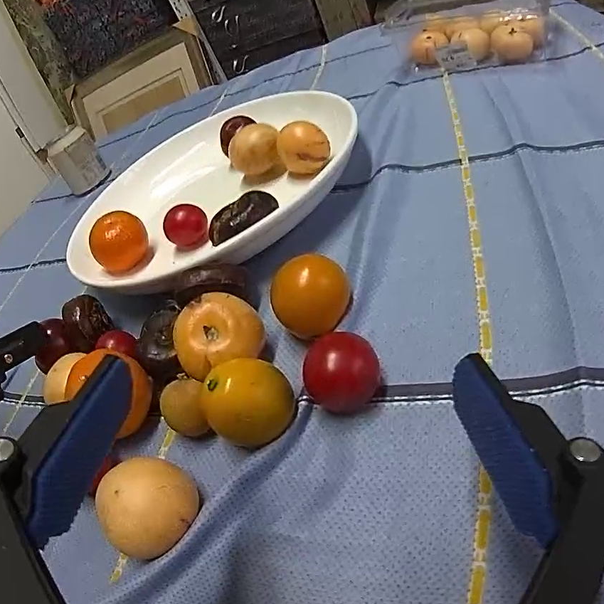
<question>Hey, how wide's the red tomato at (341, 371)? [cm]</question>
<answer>3 cm</answer>
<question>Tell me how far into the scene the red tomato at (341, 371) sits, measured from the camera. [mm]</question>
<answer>160 mm</answer>
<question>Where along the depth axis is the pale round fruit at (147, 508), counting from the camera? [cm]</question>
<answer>14 cm</answer>
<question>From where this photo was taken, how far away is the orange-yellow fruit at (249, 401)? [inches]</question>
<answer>6 in</answer>
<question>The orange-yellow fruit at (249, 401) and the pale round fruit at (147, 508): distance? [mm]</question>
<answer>61 mm</answer>
